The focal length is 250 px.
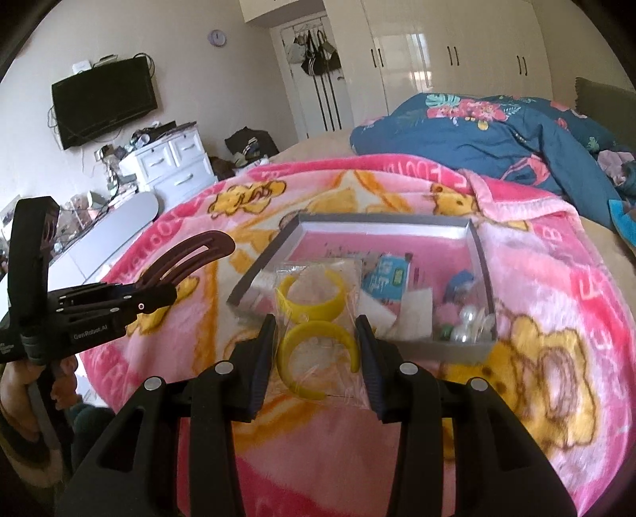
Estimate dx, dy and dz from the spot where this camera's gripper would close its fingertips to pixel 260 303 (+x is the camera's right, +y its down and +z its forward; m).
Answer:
(-0.077, 0.021, 0.195)

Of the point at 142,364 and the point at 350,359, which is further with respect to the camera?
the point at 142,364

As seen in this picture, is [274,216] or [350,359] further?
[274,216]

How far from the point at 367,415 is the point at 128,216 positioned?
4.524ft

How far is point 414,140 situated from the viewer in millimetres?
517

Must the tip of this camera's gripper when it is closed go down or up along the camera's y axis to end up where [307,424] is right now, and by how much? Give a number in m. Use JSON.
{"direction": "down", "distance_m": 0.109}

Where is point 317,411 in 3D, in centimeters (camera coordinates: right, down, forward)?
(0.1, 13.6, 19.1)

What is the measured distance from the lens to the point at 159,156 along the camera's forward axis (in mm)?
1155

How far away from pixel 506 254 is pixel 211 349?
0.42 metres

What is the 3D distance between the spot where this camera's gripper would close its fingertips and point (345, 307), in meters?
0.02

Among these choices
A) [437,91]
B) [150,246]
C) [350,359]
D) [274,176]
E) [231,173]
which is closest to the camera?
[350,359]

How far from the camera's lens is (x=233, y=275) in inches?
15.35

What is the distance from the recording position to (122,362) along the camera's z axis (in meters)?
0.27

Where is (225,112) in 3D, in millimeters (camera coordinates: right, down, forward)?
(-894, -1463, 1955)

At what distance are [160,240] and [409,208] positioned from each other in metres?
0.60

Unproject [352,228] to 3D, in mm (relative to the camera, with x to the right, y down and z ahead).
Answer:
(62, -56, 413)

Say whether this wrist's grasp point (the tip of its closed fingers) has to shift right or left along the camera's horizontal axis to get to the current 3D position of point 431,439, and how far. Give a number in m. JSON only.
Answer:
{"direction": "right", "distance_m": 0.028}

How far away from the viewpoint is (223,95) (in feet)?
6.15

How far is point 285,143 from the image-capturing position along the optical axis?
3.00 m

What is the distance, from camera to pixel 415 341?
7.81 inches

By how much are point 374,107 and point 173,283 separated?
8.806 ft

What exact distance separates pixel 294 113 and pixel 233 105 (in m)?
1.26

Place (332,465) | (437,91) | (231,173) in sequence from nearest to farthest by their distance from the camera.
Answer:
(332,465) → (231,173) → (437,91)

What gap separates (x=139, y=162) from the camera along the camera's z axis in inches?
41.03

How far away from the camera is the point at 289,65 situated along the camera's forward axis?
2.55 m

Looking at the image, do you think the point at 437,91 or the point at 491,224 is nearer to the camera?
the point at 491,224

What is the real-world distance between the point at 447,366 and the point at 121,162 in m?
1.73
